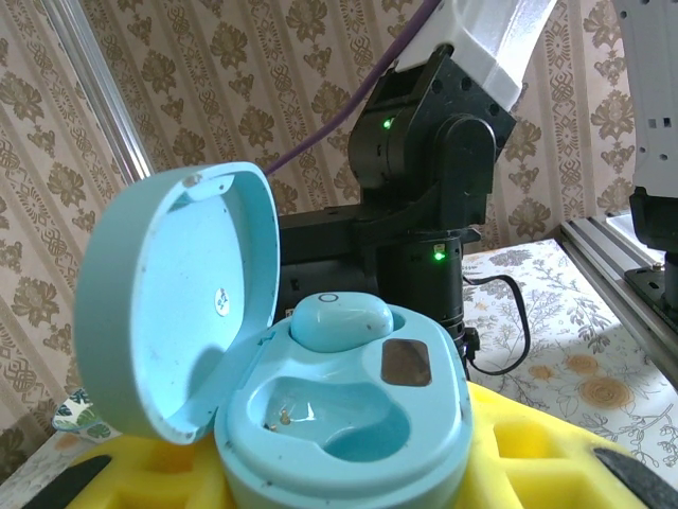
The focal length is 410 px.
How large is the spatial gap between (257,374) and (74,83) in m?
0.833

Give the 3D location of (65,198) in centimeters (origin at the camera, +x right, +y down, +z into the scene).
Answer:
(-44.1, -8.9, 64.9)

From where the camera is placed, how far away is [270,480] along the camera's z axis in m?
0.060

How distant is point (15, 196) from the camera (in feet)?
1.887

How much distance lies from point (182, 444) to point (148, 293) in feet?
0.088

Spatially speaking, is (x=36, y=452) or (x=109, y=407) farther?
(x=36, y=452)

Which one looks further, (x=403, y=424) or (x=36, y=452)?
(x=36, y=452)

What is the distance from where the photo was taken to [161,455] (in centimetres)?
7.0

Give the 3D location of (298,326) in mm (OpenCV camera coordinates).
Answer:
(-10, 16, 93)

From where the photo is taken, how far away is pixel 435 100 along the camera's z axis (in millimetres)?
200

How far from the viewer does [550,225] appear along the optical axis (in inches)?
27.61

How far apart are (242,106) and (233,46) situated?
0.096m

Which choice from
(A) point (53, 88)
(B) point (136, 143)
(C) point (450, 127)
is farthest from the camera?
(B) point (136, 143)

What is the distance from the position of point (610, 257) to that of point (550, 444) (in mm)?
586

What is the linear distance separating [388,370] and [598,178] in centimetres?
72.3

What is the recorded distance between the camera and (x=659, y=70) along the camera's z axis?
304 mm

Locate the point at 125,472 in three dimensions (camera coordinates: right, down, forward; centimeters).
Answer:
(-3.5, 3.5, 6.5)

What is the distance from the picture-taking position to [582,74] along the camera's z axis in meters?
0.611

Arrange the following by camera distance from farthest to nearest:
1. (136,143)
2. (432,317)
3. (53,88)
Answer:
(136,143), (53,88), (432,317)

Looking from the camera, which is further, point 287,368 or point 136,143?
point 136,143

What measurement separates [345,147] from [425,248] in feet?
1.724

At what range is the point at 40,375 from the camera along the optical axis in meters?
0.559

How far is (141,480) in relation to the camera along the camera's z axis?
0.209ft
